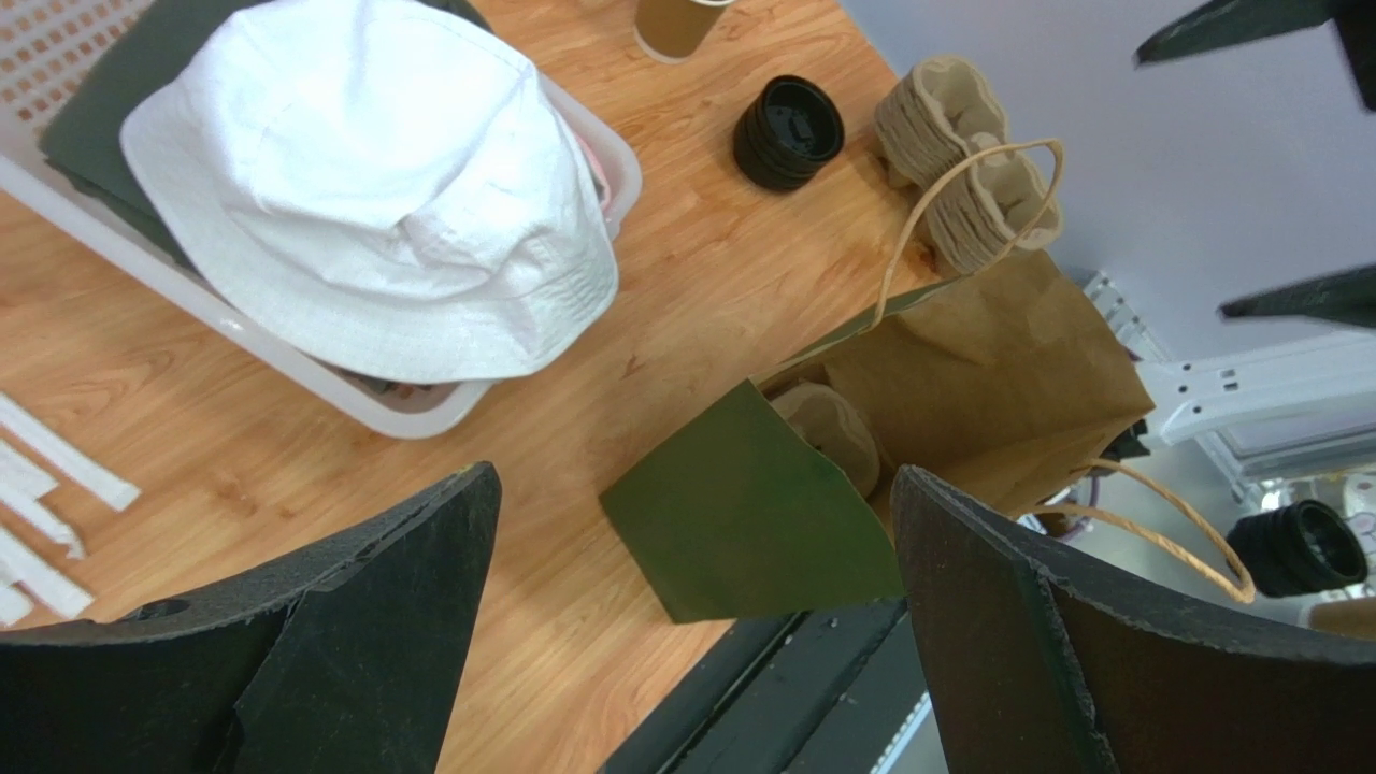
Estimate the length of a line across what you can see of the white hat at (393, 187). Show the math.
True span ≈ 20.7 cm
Opposite edges: (256, 321), (526, 59)
Apparent span = sqrt((526 - 256)^2 + (321 - 59)^2) = 376 px
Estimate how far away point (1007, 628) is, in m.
0.09
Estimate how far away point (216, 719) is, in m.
0.06
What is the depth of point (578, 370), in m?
0.55
